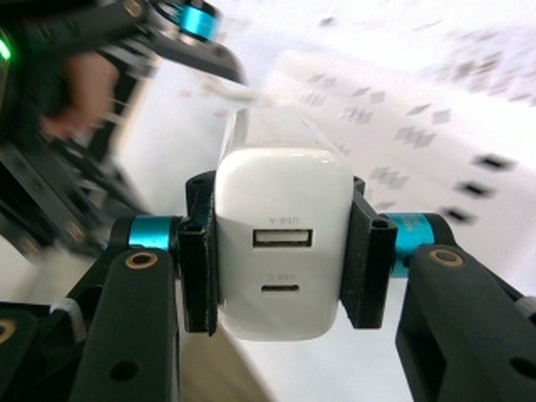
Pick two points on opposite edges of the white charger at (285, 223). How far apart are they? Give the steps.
Actual size ~ 3.2 cm
Edge pixels: (216, 223), (347, 223)
Size in pixels = 347 - 216 = 131 px
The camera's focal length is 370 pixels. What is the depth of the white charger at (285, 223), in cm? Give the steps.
Distance = focal length * actual size / size in pixels = 370 * 3.2 / 131 = 9.0 cm
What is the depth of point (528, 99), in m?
0.184
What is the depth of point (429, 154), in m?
0.185
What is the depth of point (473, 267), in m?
0.070
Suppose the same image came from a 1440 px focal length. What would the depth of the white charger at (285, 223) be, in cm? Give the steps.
Distance = focal length * actual size / size in pixels = 1440 * 3.2 / 131 = 35.2 cm
